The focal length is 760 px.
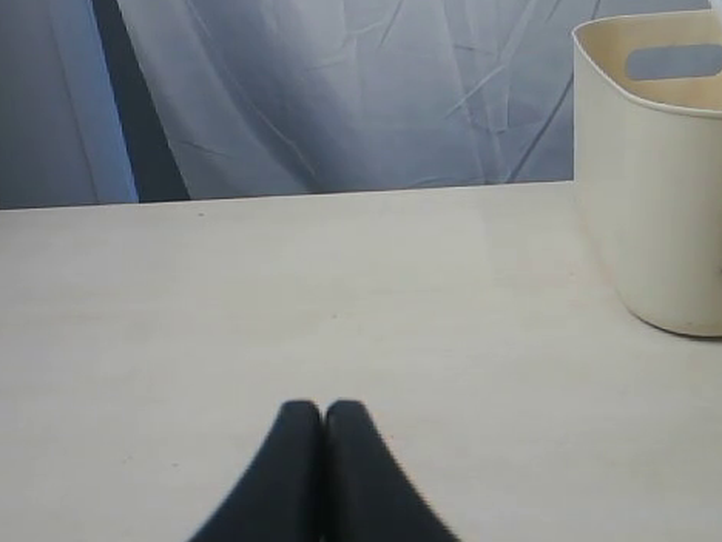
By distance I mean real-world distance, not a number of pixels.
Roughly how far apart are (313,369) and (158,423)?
9.9cm

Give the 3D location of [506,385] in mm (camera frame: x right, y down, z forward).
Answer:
(84, 66, 447)

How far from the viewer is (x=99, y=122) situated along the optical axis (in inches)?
41.96

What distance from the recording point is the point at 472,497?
0.374 metres

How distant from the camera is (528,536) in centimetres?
35.2

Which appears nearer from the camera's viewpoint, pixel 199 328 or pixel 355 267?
pixel 199 328

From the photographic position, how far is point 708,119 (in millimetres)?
400

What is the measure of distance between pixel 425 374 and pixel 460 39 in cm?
46.2

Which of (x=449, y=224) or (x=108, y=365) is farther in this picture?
(x=449, y=224)

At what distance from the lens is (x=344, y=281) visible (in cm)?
56.5

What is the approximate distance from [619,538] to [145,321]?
1.101 feet

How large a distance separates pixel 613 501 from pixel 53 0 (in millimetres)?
925

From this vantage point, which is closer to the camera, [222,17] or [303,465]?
[303,465]

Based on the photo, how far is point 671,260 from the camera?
17.94 inches

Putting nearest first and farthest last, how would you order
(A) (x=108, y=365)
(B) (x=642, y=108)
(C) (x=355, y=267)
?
(B) (x=642, y=108), (A) (x=108, y=365), (C) (x=355, y=267)

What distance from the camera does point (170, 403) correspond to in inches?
17.83

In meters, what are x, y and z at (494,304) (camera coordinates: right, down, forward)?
(0.091, 0.023, 0.524)

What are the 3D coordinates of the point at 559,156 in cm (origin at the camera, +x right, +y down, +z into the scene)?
(21.9, -12.7, 85.7)

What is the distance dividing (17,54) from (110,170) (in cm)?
20.0

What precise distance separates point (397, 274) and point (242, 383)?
0.159 m

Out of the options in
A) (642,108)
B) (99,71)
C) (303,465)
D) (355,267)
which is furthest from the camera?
(99,71)

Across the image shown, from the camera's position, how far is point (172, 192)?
1059mm

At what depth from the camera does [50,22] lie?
99.3 cm
